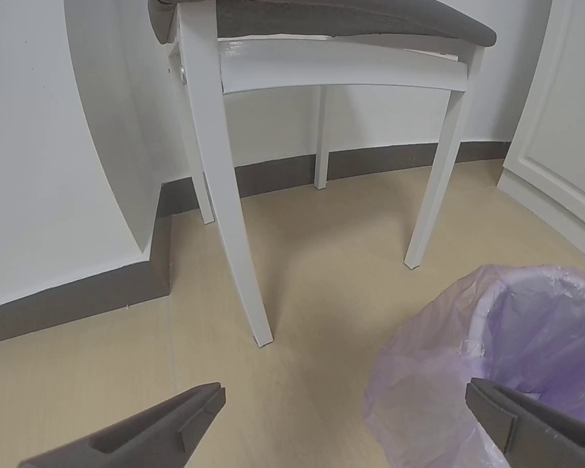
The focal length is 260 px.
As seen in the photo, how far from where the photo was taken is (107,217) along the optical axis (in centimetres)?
36.9

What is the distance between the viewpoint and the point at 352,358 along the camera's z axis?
36.8 cm

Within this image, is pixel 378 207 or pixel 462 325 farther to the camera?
pixel 378 207

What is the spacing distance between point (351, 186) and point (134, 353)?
67.1 centimetres

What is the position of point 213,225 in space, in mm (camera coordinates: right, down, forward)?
(-195, -22, 650)

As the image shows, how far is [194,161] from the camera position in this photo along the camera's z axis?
1.815 feet

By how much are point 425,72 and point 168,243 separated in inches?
22.86

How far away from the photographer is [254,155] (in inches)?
26.76

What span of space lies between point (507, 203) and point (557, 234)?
197 mm

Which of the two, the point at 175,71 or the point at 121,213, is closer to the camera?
the point at 121,213

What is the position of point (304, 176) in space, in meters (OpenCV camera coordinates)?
(0.032, -0.166, 0.757)

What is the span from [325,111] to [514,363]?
0.625 meters

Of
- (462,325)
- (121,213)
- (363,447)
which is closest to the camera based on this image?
(462,325)

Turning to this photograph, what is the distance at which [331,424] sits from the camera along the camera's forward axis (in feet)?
0.963

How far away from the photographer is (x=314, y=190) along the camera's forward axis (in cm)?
75.2

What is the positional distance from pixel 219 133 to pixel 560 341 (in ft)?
1.240

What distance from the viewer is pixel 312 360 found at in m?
0.370

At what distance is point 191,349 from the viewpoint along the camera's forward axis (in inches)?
15.56

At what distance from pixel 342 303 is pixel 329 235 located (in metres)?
0.190

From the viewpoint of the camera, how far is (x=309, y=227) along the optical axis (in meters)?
0.623

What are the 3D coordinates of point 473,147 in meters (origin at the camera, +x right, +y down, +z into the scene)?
(0.729, -0.377, 0.909)

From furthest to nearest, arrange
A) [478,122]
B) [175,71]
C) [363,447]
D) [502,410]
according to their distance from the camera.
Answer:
[478,122]
[175,71]
[363,447]
[502,410]

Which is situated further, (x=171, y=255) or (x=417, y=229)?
(x=171, y=255)
